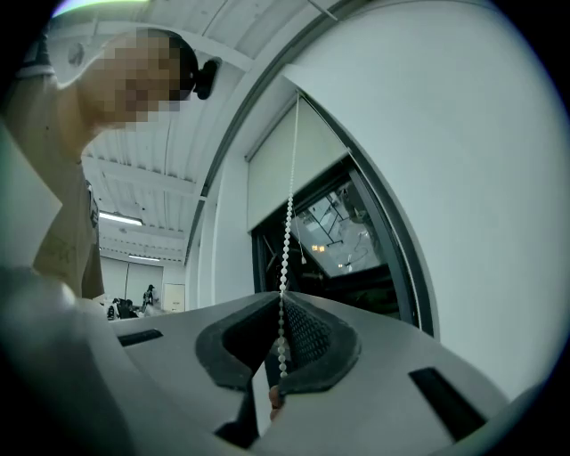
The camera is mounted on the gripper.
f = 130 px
What is the direct line distance between pixel <279, 103> and pixel <213, 198> (millimeters)? Digits only.
1432
What's the spatial distance between pixel <178, 289> and pixel <394, 248> (millimeters)? Digits only.
6502
If I'm looking through this camera, how far away is pixel <213, 198> (millimeters)? Digits only.
1757
Which of pixel <358, 292> and pixel <178, 289> is at the front, depth-wise?
pixel <358, 292>
Who's closer to the camera, pixel <279, 103> or pixel <394, 248>?
pixel <394, 248>
Distance from camera: which is greater, pixel <232, 183> or pixel <400, 175>?
pixel <232, 183>
